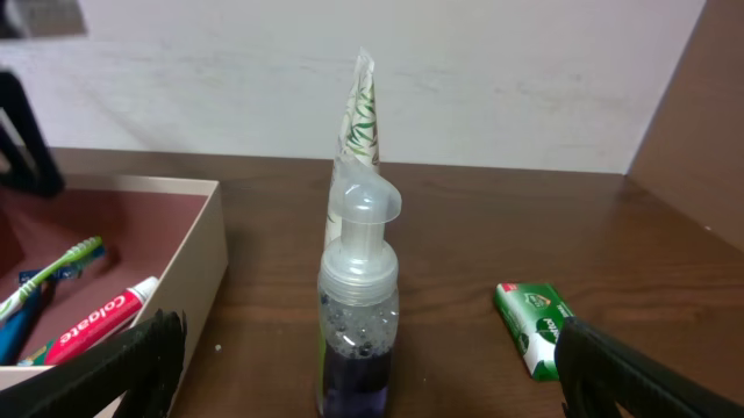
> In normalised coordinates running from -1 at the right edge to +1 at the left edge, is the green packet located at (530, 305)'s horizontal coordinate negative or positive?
negative
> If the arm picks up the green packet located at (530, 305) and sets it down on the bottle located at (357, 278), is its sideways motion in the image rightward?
no
